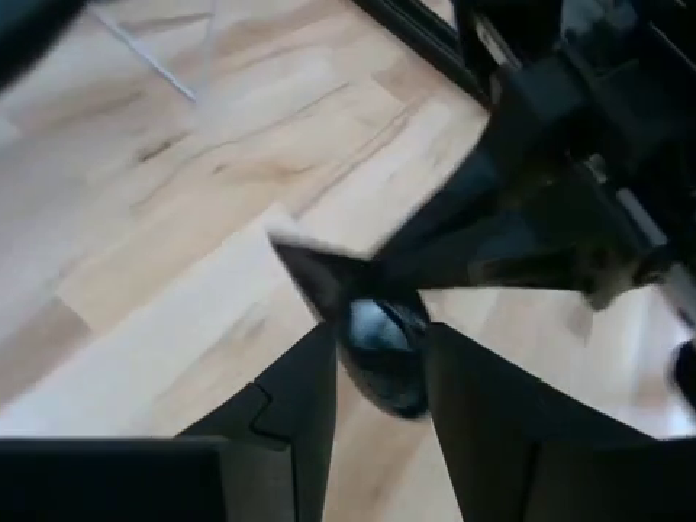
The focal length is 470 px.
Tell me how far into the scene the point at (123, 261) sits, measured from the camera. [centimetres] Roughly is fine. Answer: 28 centimetres or so.
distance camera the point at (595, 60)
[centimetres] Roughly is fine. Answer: Estimated at 14 centimetres.
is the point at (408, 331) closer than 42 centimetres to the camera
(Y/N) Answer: Y
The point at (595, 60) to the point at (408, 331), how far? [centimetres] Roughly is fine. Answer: Approximately 10 centimetres.
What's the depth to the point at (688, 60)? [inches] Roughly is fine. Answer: Approximately 5 inches.
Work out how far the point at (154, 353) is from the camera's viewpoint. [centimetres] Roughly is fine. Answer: Approximately 25 centimetres.
